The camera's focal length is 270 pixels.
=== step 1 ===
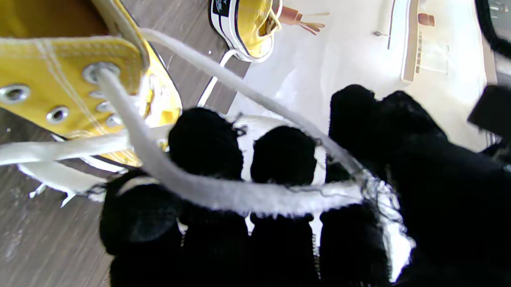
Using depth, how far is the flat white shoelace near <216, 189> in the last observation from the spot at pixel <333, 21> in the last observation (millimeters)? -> The actual distance between the flat white shoelace near <216, 189> in the last observation and the spot at pixel <333, 21> in the last observation is close to 639 millimeters.
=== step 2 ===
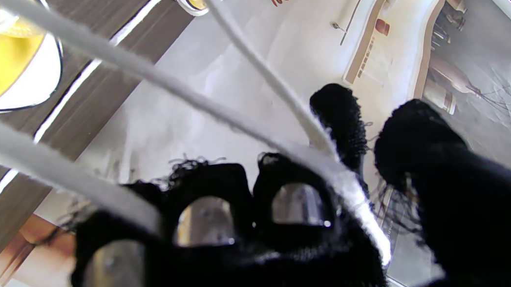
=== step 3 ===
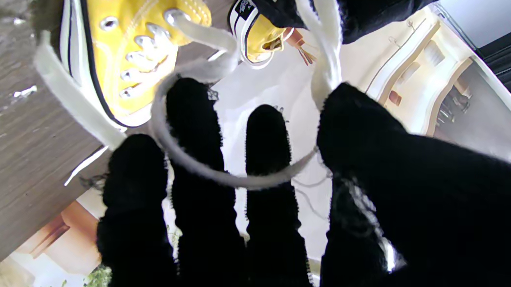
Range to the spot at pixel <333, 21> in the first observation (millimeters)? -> Relative to the camera, the spot at pixel <333, 21> in the first observation sits at a depth of 610 millimeters.
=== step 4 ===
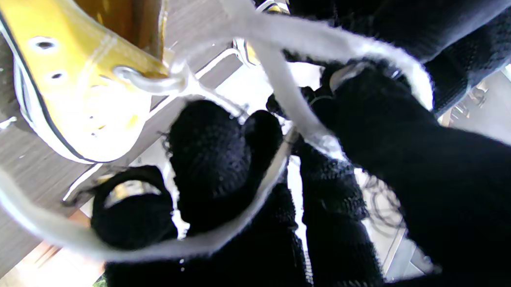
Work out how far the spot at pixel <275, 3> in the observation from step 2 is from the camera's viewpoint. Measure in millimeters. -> Relative to the camera, the spot at pixel <275, 3> in the observation from step 2 sits at a depth of 555 millimeters.
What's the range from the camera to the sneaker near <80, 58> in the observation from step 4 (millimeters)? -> Relative to the camera, the sneaker near <80, 58> in the observation from step 4 sits at a depth of 99 millimeters.
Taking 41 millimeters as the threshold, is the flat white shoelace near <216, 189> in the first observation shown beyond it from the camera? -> yes
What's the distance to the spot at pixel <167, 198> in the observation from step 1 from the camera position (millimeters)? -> Relative to the camera, the spot at pixel <167, 198> in the observation from step 1 sits at a depth of 74 millimeters.
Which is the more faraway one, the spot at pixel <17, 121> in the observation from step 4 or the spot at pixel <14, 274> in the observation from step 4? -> Ranking the spot at pixel <17, 121> in the observation from step 4 and the spot at pixel <14, 274> in the observation from step 4 by depth, the farther comes out as the spot at pixel <14, 274> in the observation from step 4.
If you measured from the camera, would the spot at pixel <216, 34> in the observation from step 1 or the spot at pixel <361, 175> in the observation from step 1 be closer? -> Comparing the spot at pixel <216, 34> in the observation from step 1 and the spot at pixel <361, 175> in the observation from step 1, the smaller distance from the camera belongs to the spot at pixel <361, 175> in the observation from step 1.
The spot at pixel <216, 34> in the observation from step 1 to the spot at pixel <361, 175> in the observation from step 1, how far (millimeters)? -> Measured point to point, the spot at pixel <216, 34> in the observation from step 1 and the spot at pixel <361, 175> in the observation from step 1 are 315 millimeters apart.
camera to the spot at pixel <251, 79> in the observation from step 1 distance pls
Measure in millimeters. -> The spot at pixel <251, 79> in the observation from step 1 appears at a camera distance of 563 millimeters.
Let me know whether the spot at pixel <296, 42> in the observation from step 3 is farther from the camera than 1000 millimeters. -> no
